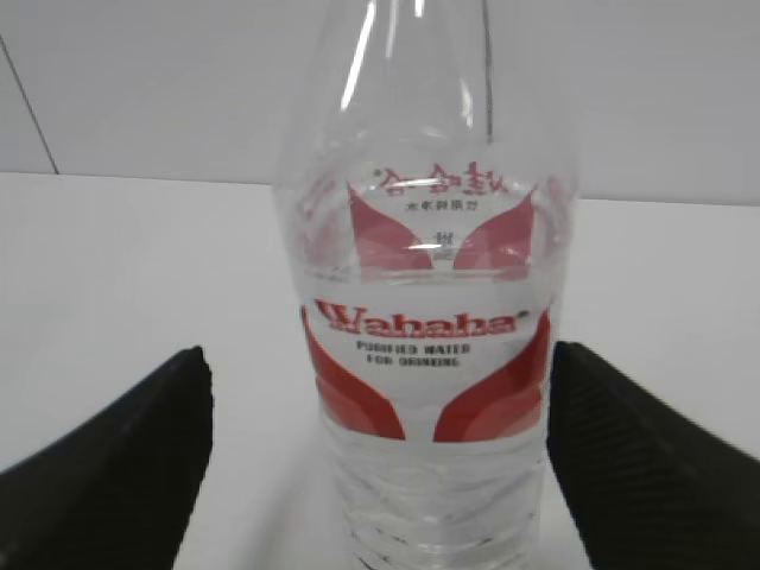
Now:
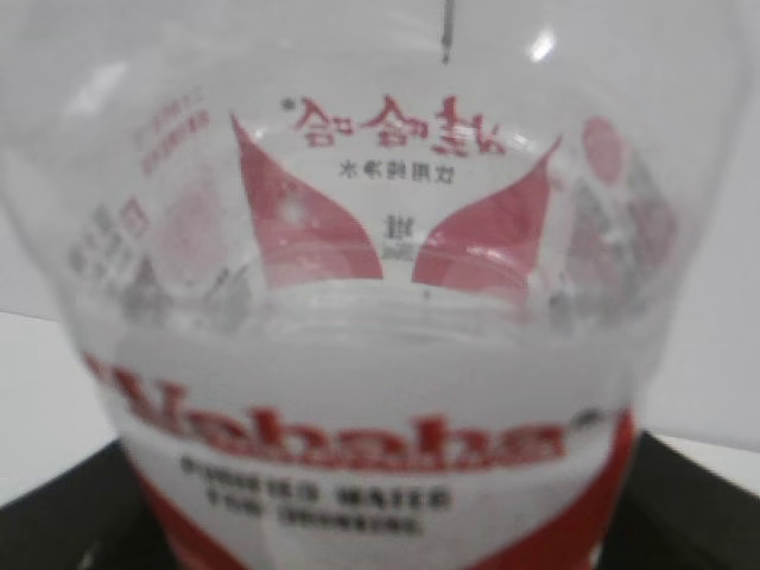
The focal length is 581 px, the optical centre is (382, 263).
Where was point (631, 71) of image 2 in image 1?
out of view
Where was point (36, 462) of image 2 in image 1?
[155, 268]
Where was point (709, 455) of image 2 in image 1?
out of view
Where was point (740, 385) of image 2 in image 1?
out of view
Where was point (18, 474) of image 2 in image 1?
[142, 277]
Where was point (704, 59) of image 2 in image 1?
out of view
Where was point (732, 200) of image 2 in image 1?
out of view
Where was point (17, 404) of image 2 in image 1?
[128, 231]
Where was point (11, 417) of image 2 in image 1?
[125, 240]
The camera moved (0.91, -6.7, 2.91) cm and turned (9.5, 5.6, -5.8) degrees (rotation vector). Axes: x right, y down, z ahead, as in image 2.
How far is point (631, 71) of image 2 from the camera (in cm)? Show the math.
Same point in image 1: out of view, so can't triangulate
Depth ≈ 30.1 cm
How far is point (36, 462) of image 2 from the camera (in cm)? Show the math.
Same point in image 1: (155, 268)
Lens distortion: small
Without the rotation = (155, 268) rotated by (-9.5, -5.6, 5.8) degrees = (79, 340)
Parallax in y = 340 - 462 = -122 px
Pixels from centre = 340 - 263 = 77 px
Depth = (focal length * move down - pixels from centre * move ahead) / parallax = (581 * (-6.7) - 77 * 2.91) / (-122) = (-3892.7 - 224.07) / (-122) = -4116.77 / (-122) = 33.7 cm
